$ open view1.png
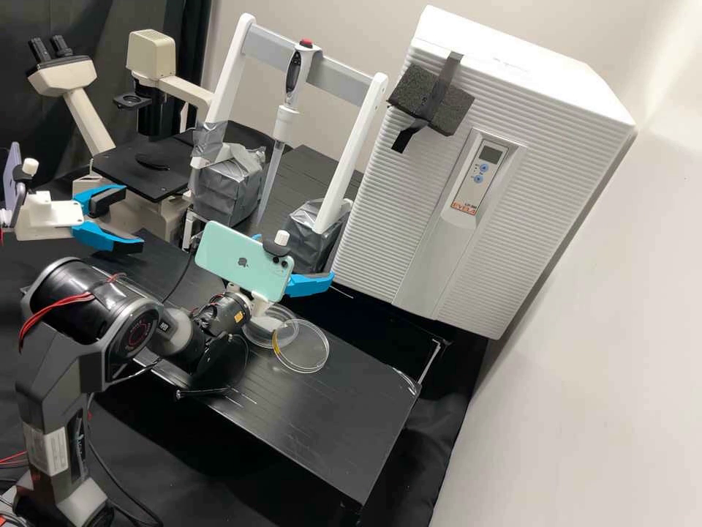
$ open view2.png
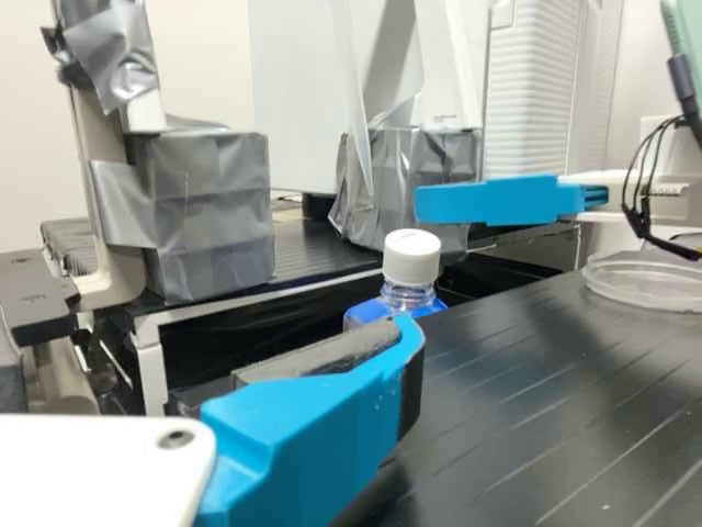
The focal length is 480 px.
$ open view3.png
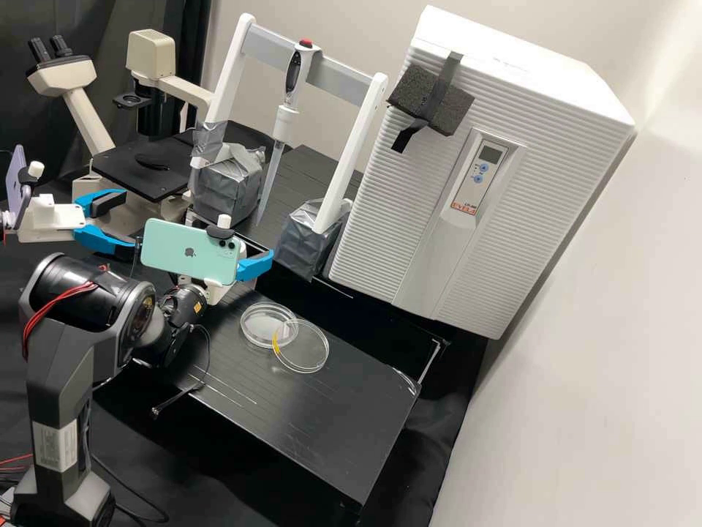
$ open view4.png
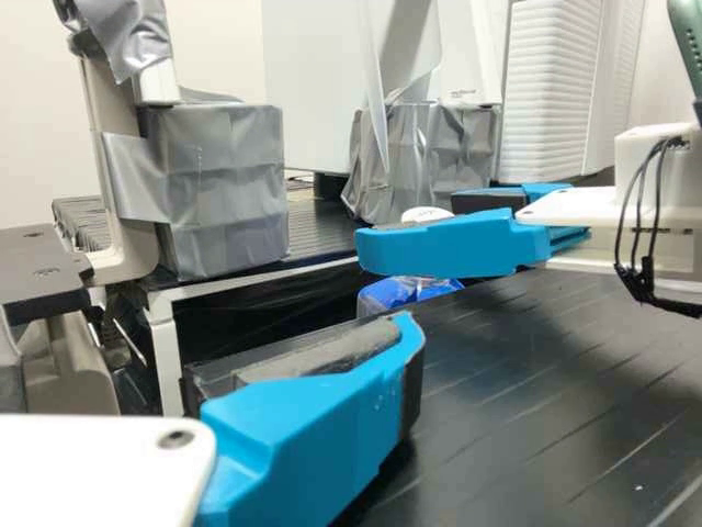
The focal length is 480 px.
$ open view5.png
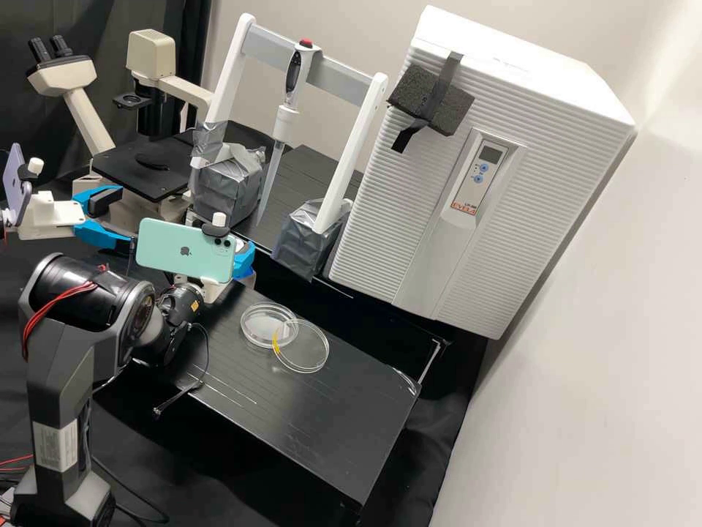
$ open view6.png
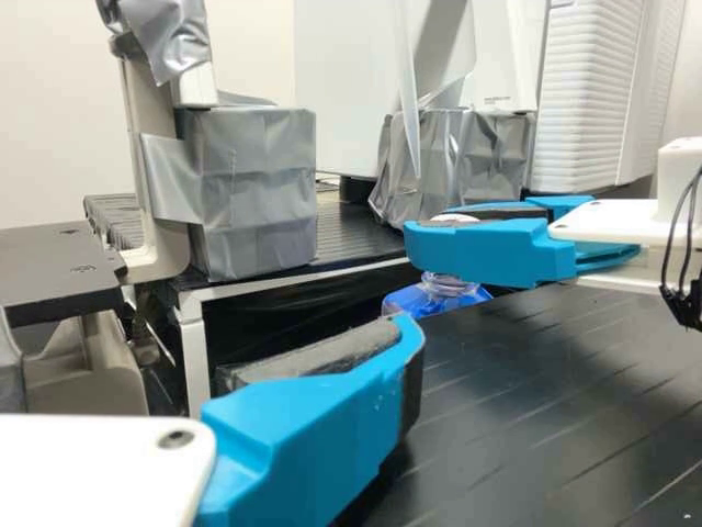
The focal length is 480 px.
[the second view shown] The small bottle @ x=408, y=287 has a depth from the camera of 32.3 cm.
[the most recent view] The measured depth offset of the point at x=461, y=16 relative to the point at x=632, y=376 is 24.8 cm.
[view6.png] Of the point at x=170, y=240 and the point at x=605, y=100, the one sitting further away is the point at x=605, y=100.
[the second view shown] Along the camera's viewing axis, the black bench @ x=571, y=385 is 21.7 cm out.
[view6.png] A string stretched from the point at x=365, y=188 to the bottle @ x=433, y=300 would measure 34.7 cm.
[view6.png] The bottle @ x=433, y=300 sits 32.2 cm from the camera.
